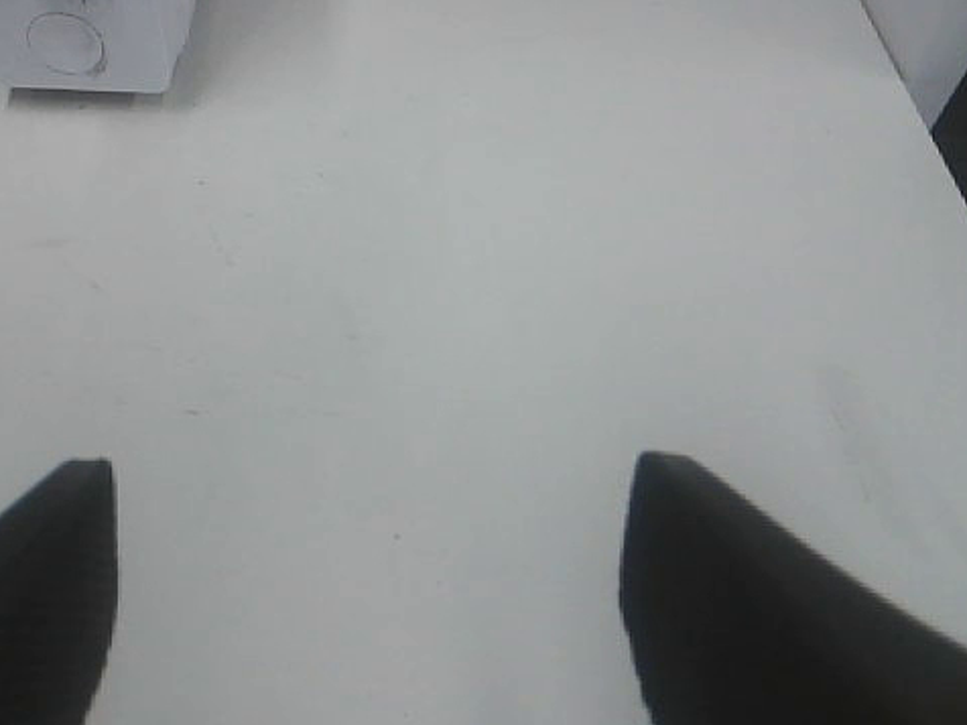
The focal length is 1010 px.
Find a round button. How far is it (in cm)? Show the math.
Position in the image: (68, 41)
Opposite edges: (29, 43), (102, 43)
Size in pixels = 102 - 29 = 73 px
Physical size ≈ 3.5 cm
Distance from the camera = focal length * physical size / size in pixels = 1010 * 3.5 / 73 = 48.4 cm
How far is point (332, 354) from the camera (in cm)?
43.4
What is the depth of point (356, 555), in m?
0.376
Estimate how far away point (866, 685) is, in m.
0.072
